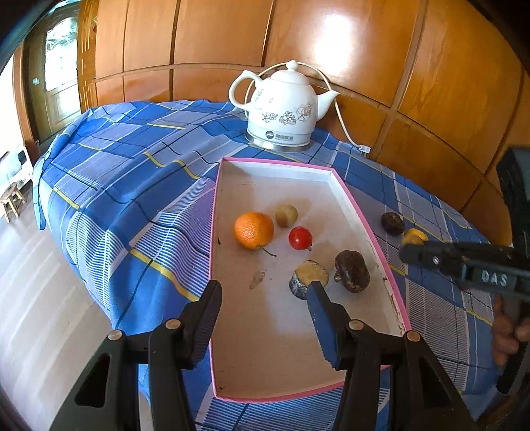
**Which side of the image, left or right, is nearer to the dark brown fruit located at 352,273? Return JSON.**
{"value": "right"}

**Suppose the lens faces south horizontally: is the dark brown fruit located at 352,273 more to the east or west of the image centre? Return JSON.**
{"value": "west"}

